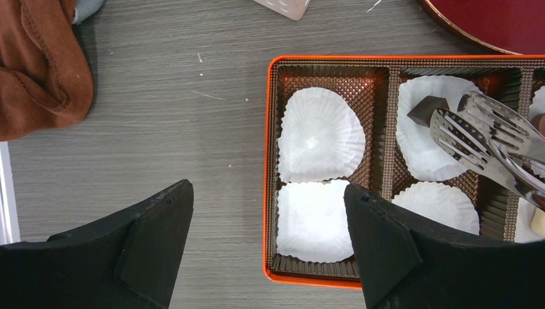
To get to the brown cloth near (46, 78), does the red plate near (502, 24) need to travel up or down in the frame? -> down
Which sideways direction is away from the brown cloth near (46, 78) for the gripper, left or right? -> right
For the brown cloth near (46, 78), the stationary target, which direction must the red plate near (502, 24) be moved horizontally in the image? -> left
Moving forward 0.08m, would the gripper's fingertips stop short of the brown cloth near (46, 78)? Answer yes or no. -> yes
